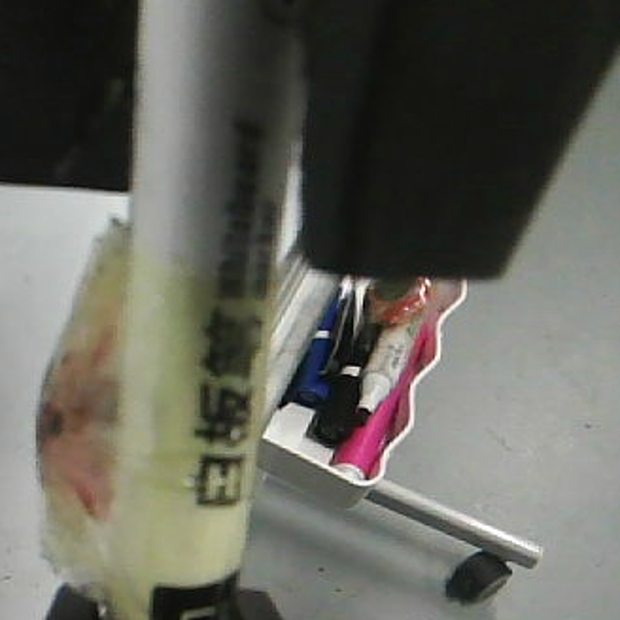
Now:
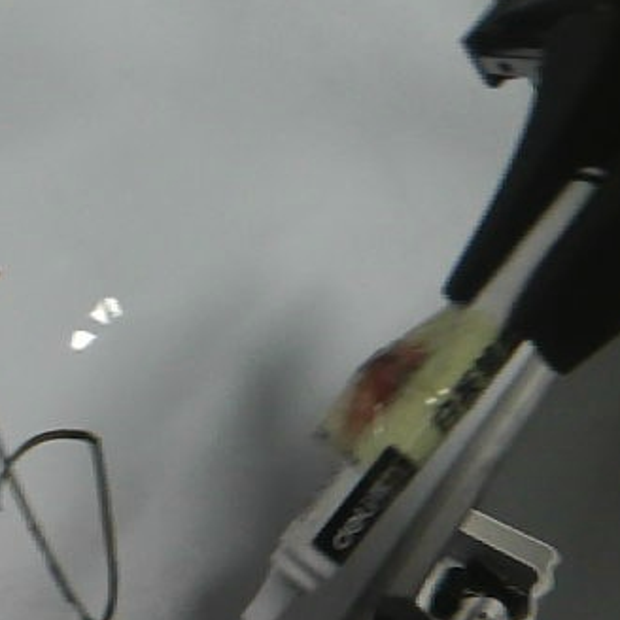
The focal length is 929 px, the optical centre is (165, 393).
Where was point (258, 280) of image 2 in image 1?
out of view
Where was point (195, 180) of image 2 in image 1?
out of view
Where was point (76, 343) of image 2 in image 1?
out of view
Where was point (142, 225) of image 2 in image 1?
out of view
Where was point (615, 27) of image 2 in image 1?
out of view
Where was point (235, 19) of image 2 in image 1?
out of view
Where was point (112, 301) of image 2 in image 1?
out of view
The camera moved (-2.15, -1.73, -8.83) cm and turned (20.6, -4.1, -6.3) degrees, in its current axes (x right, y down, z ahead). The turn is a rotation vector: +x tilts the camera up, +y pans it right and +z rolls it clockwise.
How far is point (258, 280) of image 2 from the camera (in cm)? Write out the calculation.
Match in image 1: out of view, so can't triangulate
Depth by eye ≈ 31.7 cm
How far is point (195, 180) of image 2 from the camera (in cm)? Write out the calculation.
Match in image 1: out of view, so can't triangulate
Depth by eye ≈ 30.6 cm
